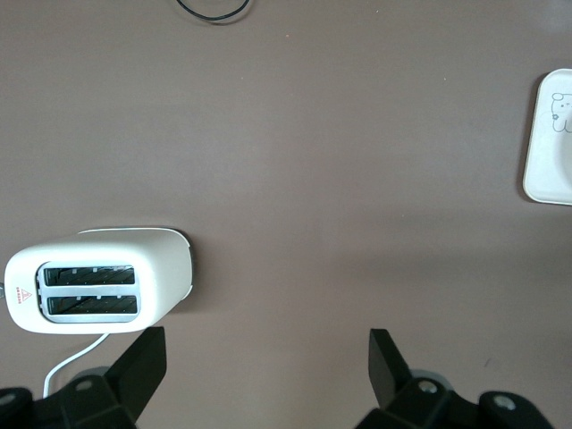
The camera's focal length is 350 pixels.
what is distance of the surface at [499, 201] to the camera
Give it in mm. Leave out the unit.
=> 601
What is the distance between the surface at [414, 35] and the surface at [277, 168], measured point to point? Give it in mm. Leave out the unit.
=> 322
How far is the surface at [376, 296] from where the picture was taken? Give it in mm. Leave out the unit.
=> 623
How far is the surface at [414, 147] from me, looking through this camera? Give it in mm. Leave out the unit.
=> 597
The surface at [277, 168]: less than 900 millimetres from camera?
=> yes
Camera-to-surface at [408, 174] range? Give it in mm. Leave out the unit.
=> 602
